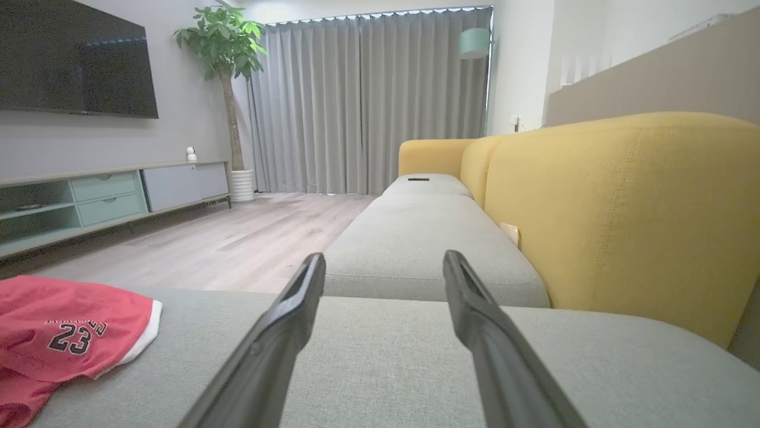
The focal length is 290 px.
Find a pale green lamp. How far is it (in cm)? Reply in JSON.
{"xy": [475, 44], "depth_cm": 279.4}
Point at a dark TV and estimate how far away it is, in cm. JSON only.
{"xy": [70, 59], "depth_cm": 176.9}
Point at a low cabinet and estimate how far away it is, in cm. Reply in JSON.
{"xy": [89, 196], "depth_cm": 173.1}
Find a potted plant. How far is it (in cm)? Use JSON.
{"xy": [223, 42], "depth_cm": 282.8}
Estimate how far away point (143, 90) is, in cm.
229.2
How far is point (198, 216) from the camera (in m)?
2.711
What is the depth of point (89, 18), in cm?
184.9
